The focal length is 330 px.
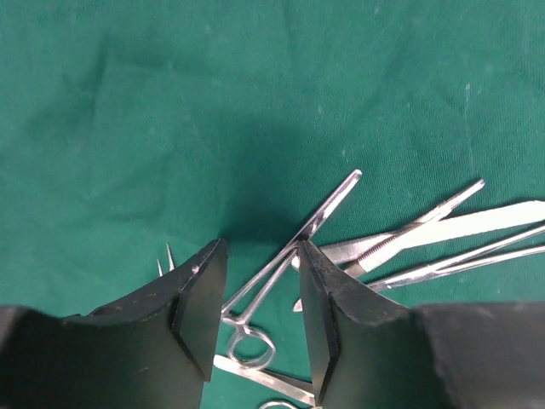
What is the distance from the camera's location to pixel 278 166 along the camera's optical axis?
0.14 metres

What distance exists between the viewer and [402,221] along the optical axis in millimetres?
141

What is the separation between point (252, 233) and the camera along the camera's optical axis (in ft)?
0.49

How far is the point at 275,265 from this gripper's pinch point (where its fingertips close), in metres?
0.01

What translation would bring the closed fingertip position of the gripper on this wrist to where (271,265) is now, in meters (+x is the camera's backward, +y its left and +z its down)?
(-0.008, -0.004, 0.010)

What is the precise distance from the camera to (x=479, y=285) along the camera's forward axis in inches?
5.96

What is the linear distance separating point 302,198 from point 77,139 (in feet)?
0.32

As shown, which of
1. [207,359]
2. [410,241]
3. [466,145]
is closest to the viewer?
[207,359]

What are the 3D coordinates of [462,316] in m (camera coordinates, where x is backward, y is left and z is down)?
(-0.033, -0.019, 0.011)

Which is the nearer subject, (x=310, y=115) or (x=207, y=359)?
(x=207, y=359)

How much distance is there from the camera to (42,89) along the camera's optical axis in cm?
13.0

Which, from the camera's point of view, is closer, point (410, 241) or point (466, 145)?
point (466, 145)

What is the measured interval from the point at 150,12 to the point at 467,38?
0.11 m

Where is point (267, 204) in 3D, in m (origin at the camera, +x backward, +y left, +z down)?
(-0.144, 0.003, -0.002)

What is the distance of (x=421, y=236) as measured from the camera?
0.14m

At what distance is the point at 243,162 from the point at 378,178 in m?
0.06

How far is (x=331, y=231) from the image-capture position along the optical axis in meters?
0.15

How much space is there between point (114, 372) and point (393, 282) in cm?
13.2

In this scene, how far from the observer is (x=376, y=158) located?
0.13m

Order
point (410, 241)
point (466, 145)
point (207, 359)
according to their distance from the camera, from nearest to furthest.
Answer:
point (207, 359) < point (466, 145) < point (410, 241)

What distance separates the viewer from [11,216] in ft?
0.53

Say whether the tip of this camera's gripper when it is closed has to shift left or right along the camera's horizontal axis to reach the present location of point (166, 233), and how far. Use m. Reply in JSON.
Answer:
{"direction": "left", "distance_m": 0.045}

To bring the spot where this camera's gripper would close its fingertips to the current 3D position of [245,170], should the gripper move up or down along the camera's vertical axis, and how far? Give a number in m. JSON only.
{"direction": "up", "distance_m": 0.032}

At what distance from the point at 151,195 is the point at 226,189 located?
3.5 cm

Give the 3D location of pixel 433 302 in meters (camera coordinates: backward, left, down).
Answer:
(-0.164, -0.078, 0.046)

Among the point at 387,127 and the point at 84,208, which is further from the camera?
the point at 84,208

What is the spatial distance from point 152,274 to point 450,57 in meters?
0.16
